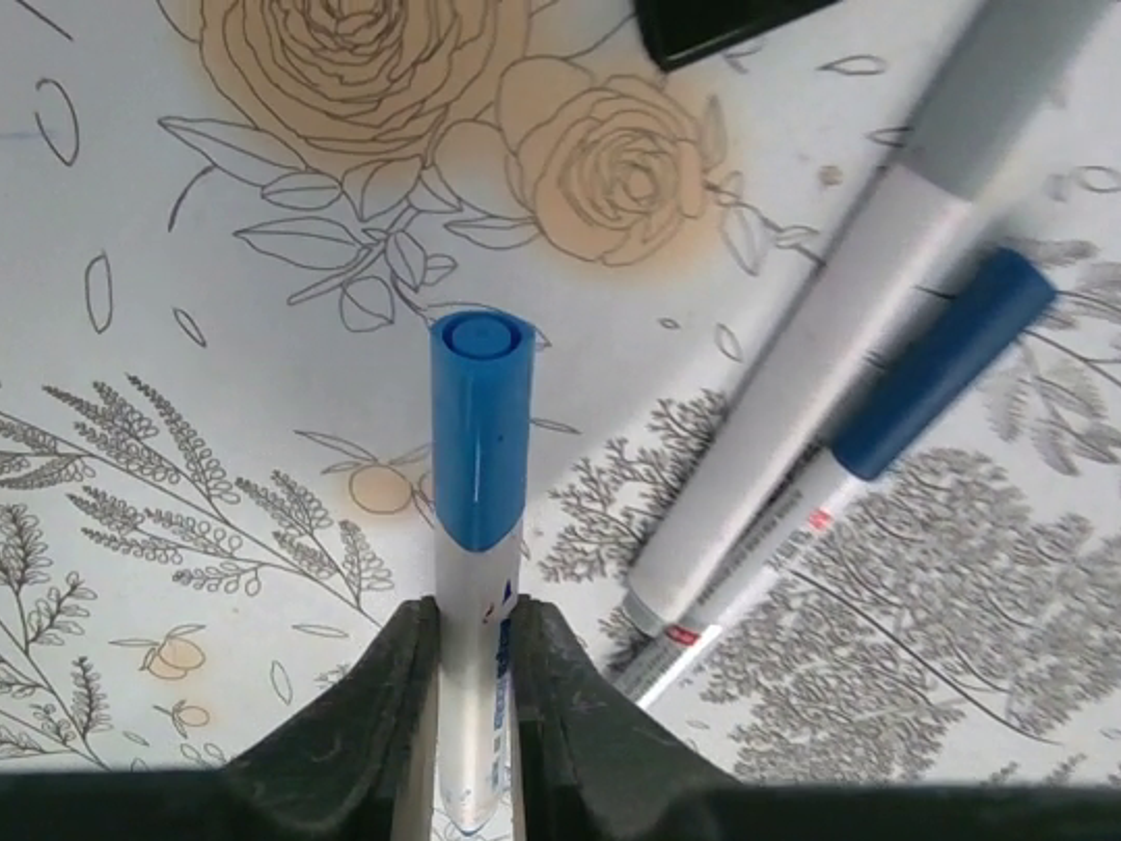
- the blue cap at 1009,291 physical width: 0.011 metres.
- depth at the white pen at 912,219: 0.125 metres.
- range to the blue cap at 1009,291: 0.134 metres.
